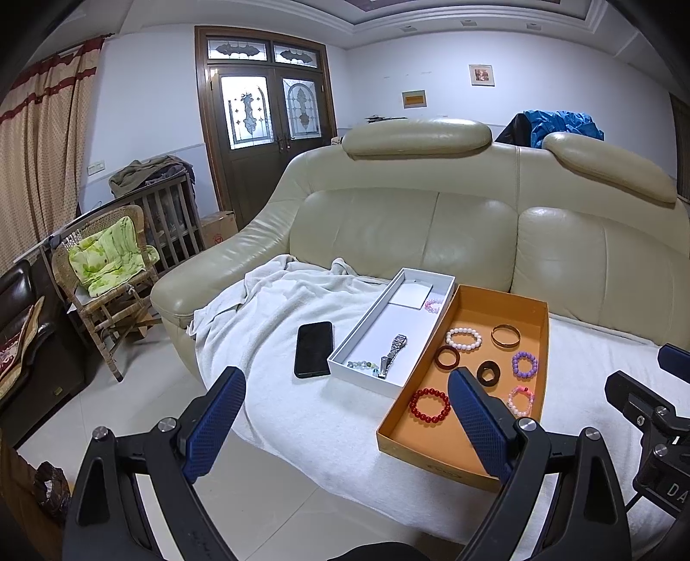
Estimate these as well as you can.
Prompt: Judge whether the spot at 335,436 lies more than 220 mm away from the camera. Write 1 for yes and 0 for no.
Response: 1

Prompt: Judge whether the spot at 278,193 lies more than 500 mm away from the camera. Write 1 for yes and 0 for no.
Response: 1

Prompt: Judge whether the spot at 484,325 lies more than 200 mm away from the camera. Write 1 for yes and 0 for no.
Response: 1

